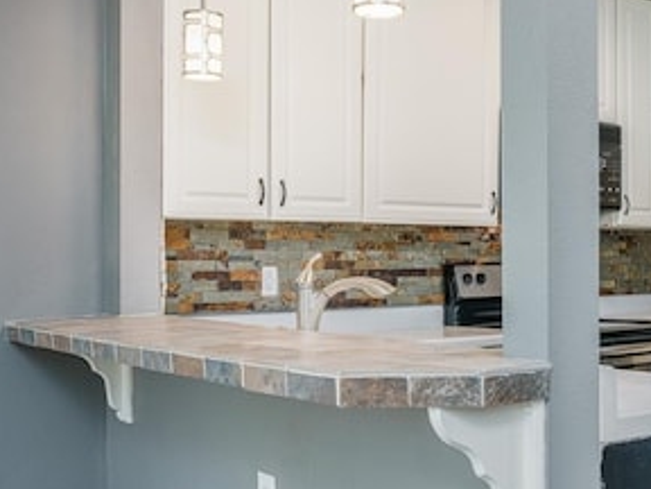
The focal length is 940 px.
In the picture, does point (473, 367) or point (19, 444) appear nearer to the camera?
point (473, 367)

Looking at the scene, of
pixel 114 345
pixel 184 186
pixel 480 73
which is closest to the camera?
pixel 114 345

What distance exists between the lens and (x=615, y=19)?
13.4ft

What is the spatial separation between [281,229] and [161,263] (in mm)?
733

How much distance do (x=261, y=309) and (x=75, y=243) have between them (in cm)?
82

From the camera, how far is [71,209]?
9.09 ft

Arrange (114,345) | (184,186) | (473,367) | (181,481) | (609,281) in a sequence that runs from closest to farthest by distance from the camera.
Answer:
(473,367) < (114,345) < (181,481) < (184,186) < (609,281)

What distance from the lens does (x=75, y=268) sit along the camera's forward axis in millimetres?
2768

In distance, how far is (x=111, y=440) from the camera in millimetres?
2795

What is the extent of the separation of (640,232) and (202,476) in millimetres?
3062

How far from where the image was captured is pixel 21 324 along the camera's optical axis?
2622 millimetres

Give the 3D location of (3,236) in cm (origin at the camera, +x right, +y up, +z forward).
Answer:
(-86, 2, 267)

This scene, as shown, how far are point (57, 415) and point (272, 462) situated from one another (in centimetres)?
99

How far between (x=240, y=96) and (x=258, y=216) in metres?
0.39

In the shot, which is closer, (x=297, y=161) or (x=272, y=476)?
(x=272, y=476)

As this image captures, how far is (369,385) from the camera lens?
4.01 ft

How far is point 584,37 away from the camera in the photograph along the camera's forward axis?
4.39 ft

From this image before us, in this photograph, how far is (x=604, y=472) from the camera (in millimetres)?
1414

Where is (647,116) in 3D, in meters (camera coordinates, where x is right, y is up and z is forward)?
(1.49, 0.60, 4.22)

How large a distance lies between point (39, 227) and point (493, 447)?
70.1 inches

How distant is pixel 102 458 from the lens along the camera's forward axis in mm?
2822

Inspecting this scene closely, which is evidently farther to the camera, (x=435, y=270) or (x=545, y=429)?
(x=435, y=270)

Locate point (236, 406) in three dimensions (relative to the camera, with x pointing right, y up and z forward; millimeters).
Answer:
(-197, -365, 2154)
